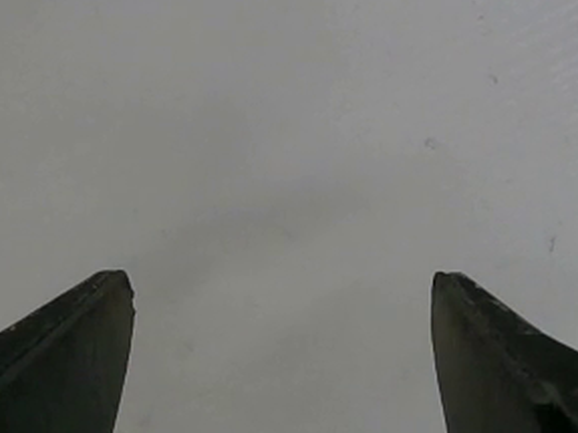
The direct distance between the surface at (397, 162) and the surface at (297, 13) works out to 51 mm.
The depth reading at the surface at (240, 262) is 242 mm.
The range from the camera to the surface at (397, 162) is 227 mm.
